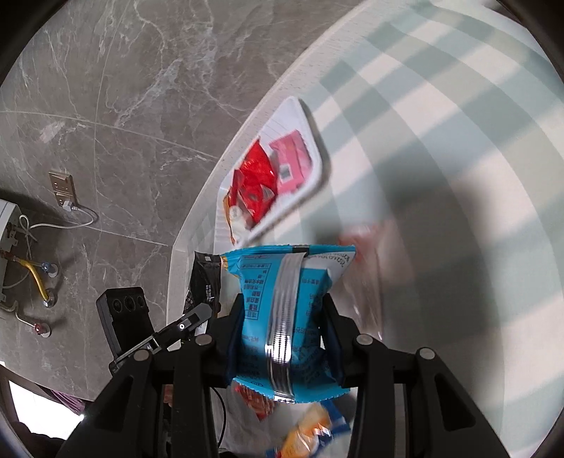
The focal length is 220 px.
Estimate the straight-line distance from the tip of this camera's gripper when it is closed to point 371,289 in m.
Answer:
0.07

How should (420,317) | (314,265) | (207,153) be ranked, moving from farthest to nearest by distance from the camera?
(207,153), (420,317), (314,265)

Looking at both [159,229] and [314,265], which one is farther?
[159,229]

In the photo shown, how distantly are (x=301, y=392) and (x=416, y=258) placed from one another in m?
0.12

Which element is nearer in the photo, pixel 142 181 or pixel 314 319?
pixel 314 319

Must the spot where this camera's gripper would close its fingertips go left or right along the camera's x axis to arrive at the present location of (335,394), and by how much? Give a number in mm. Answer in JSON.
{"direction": "right", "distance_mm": 22}

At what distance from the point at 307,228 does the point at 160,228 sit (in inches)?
22.59

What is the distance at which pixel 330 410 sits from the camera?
5.29 inches

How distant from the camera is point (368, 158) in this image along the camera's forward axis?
0.18 metres

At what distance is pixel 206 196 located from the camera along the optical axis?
49.8cm

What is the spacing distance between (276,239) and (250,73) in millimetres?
264

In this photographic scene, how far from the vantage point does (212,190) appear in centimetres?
48.0

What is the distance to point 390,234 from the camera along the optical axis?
0.508ft

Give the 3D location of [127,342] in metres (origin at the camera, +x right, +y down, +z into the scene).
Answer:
(-0.185, 0.117, 0.186)

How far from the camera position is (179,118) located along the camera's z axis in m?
0.31

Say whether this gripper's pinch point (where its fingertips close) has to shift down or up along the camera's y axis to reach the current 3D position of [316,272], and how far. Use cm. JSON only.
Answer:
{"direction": "up", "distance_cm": 2.4}

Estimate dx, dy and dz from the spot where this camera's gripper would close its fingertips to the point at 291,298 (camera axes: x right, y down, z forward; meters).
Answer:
(0.002, -0.014, -0.042)

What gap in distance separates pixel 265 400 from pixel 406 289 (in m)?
0.21

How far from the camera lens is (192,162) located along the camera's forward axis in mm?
411

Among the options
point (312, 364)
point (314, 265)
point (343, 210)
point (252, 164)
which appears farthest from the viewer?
point (252, 164)

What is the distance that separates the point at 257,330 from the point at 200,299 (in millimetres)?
164

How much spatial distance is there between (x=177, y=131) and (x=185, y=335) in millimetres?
351

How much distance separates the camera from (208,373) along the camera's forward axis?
61mm

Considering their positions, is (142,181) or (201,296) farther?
(142,181)

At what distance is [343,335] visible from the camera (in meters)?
0.08

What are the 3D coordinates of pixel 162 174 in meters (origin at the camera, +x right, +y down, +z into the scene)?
(-0.279, -0.159, 0.425)

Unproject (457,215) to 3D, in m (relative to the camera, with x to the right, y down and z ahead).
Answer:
(0.119, -0.020, 0.111)
